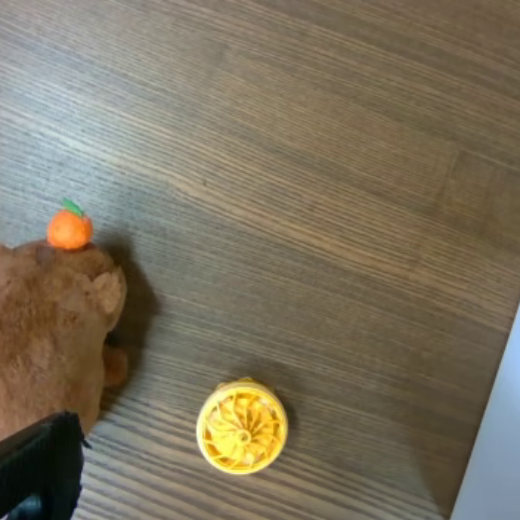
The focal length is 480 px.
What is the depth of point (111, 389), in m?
0.284
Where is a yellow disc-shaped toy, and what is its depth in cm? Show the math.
Location: (244, 420)
Endpoints: (216, 467), (268, 388)
Apparent size = sqrt((268 - 216)^2 + (467 - 388)^2) = 95 px
Actual size: about 5.3 cm
Depth = focal length * actual size / apparent size = 480 * 5.3 / 95 = 26.8 cm
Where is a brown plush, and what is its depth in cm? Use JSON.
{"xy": [11, 361], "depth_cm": 19.9}
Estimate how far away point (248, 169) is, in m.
0.299
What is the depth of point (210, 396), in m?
0.280
